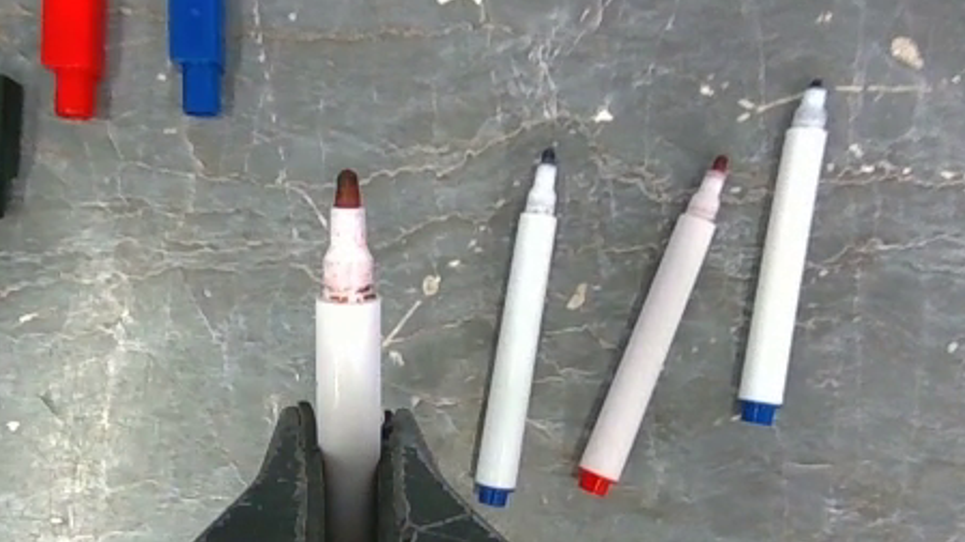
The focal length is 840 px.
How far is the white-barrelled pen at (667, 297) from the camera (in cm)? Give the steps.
Real size ≈ 8.6 cm
Edges: (592, 490), (722, 158)
Apparent size = √((722 - 592)² + (490 - 158)²) = 357 px
Depth = focal length × real size / apparent size = 840 × 8.6 / 357 = 20.2 cm
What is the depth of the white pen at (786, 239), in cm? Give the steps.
Real size ≈ 8.3 cm
Edges: (757, 421), (813, 82)
Apparent size = √((813 - 757)² + (421 - 82)²) = 344 px
Depth = focal length × real size / apparent size = 840 × 8.3 / 344 = 20.3 cm
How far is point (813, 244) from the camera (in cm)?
20.8
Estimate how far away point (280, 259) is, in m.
0.208
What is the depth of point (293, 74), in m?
0.206
